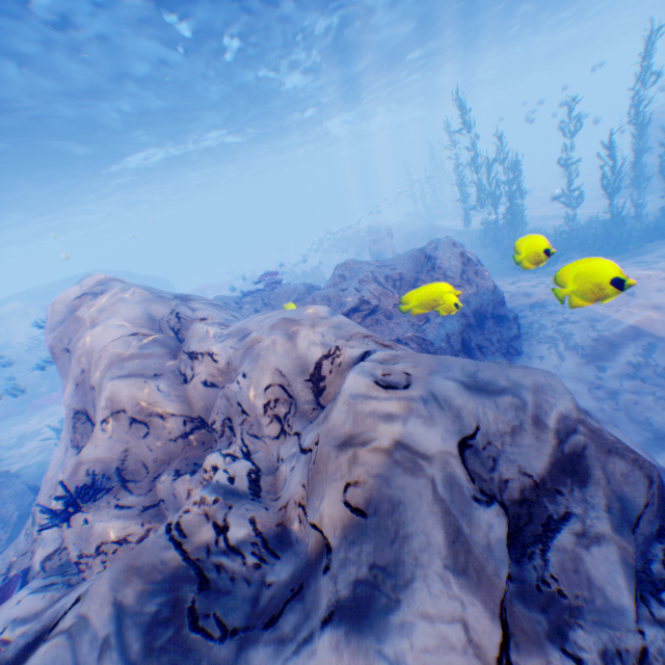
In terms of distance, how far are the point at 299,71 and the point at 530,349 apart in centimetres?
2030

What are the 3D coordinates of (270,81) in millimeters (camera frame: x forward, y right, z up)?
(19406, -3608, 14646)

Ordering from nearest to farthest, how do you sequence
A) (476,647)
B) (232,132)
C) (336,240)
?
(476,647) → (232,132) → (336,240)

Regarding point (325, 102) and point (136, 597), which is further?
point (325, 102)

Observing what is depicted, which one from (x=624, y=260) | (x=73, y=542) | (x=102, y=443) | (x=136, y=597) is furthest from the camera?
(x=624, y=260)

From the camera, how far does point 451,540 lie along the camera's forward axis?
2.10 metres

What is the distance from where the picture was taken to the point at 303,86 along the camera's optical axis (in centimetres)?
2208

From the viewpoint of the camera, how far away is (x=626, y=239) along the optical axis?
1395 cm

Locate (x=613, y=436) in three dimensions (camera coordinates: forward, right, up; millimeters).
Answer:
(2787, 2356, -875)

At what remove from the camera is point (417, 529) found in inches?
83.7

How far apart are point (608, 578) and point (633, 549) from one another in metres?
0.46

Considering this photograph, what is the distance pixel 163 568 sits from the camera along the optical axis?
2383 millimetres

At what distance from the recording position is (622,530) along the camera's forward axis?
246 cm

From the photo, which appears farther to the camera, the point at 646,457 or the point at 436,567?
the point at 646,457

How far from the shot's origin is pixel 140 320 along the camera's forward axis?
18.4ft

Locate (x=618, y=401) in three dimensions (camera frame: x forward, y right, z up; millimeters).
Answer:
(7039, 6060, -1463)

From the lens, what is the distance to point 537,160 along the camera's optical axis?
63844 millimetres

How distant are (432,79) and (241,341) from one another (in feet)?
125

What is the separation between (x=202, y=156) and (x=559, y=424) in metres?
35.8

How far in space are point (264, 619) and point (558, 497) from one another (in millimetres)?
2300

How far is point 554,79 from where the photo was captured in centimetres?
6328

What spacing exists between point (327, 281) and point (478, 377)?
24.2ft
